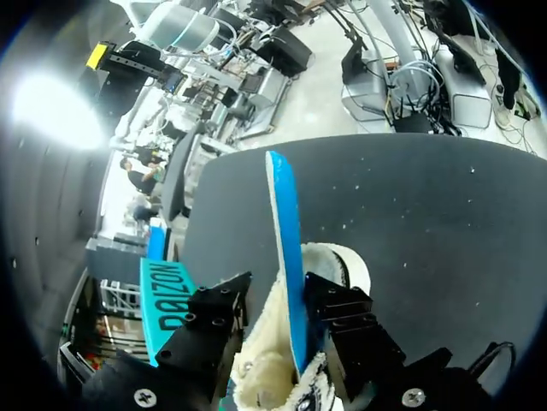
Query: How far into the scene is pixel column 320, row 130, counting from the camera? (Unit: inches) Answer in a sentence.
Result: The z-distance from the camera to pixel column 320, row 130 is 47.7 inches.
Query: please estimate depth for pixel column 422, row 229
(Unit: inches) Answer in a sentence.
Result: Pixel column 422, row 229 lies at roughly 4.7 inches from the camera.
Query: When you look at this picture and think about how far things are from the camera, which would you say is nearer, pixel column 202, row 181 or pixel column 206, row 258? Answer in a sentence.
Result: Out of pixel column 202, row 181 and pixel column 206, row 258, closest to the camera is pixel column 206, row 258.
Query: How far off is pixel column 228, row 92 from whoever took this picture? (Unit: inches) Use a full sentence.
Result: The distance from the camera to pixel column 228, row 92 comes out to 72.7 inches.
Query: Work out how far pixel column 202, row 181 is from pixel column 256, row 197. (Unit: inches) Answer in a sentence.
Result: Measured in 3D, the distance from pixel column 202, row 181 to pixel column 256, row 197 is 13.9 inches.
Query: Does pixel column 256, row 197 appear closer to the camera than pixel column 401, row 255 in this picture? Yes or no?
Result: No.
